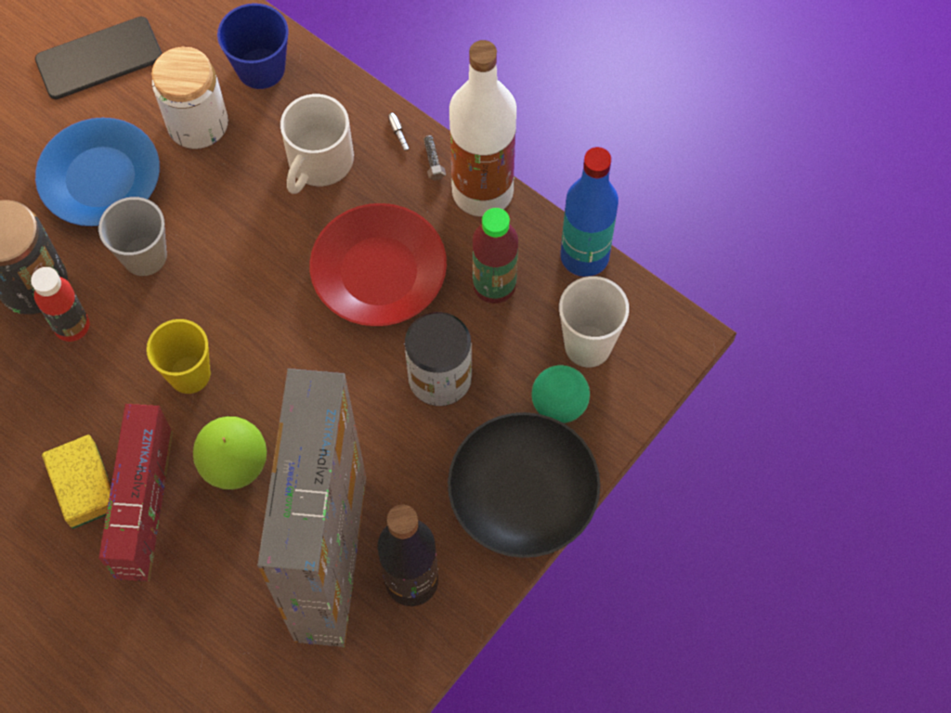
The phone seen at x=97, y=58 lies at a distance from pixel x=861, y=473 of about 1.41 m.
The 3D distance between the cup seen at x=592, y=317 and the bottle seen at x=482, y=136 comes to 0.26 m.
Of the phone seen at x=97, y=58 and pixel x=748, y=649, the one farther from the camera is pixel x=748, y=649.
The camera sees pixel x=586, y=51 at a depth of 2.98 m.
The bottle seen at x=482, y=136 sits 1.78 m from the camera.
Subtracting the depth of pixel x=606, y=329 from that of pixel x=838, y=93 gives 1.07 m.
